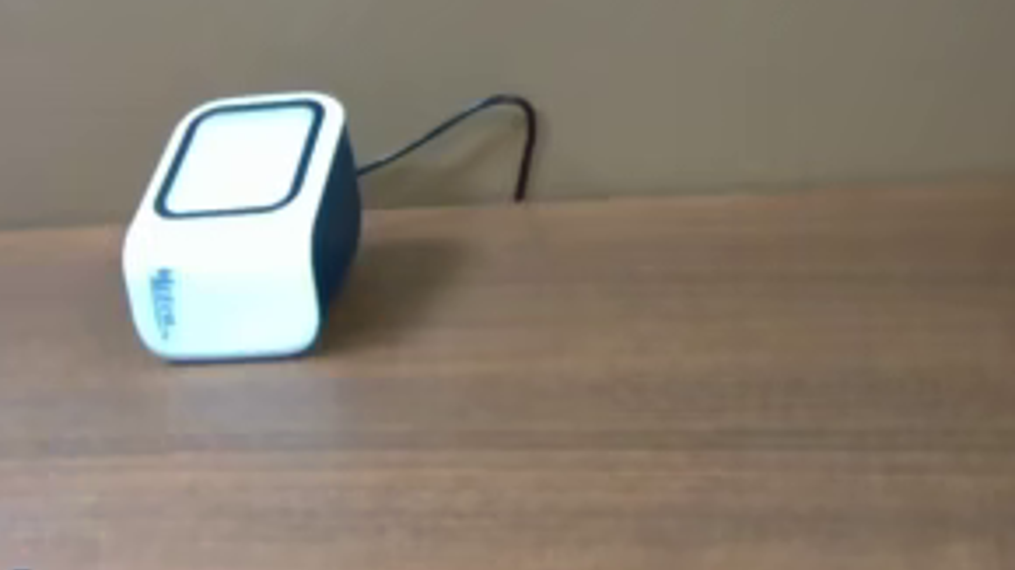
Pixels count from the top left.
Prompt: What gripper opening do I need for the white box-shaped scanner in m?
Response: 0.104 m

Prompt: What is the distance between the camera and the white box-shaped scanner in m?
Response: 0.504 m

